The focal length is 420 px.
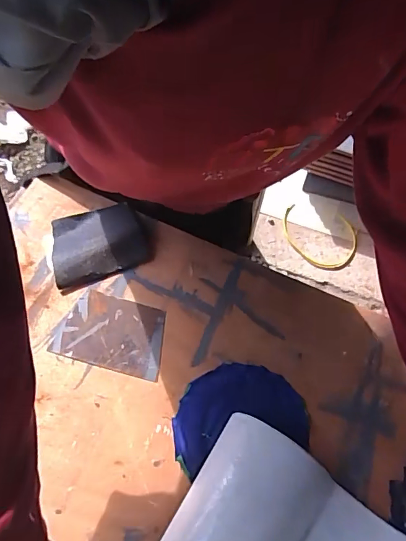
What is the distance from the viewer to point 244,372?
0.573 metres

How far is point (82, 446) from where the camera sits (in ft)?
1.682

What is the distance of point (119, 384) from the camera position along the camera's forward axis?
0.552 metres

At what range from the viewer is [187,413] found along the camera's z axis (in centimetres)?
54.0

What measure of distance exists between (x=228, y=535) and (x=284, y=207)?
4.080 ft

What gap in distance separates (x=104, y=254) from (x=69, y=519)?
33.2 cm

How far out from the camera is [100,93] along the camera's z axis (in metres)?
0.220

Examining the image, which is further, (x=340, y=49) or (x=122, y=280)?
(x=122, y=280)

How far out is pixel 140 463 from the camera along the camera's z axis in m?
0.515

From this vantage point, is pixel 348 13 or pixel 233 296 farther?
pixel 233 296

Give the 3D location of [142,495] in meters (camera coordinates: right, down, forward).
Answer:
(-0.072, 0.267, 0.501)

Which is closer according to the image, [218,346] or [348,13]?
[348,13]

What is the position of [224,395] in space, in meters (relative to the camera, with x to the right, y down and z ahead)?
(0.028, 0.165, 0.555)

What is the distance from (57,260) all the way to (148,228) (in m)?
0.139

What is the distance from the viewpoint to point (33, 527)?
336 mm

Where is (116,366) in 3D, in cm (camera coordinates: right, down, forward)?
(-11.5, 12.8, 56.0)

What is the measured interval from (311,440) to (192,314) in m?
0.230

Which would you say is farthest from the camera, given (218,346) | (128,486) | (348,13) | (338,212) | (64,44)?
(338,212)

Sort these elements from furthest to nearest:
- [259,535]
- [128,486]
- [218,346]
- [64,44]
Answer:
1. [218,346]
2. [128,486]
3. [259,535]
4. [64,44]

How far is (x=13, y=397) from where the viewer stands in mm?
323

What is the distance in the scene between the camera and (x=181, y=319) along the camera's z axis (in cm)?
59.8

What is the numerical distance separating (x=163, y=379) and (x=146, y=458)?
9.8cm

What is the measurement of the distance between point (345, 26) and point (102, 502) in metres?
0.518
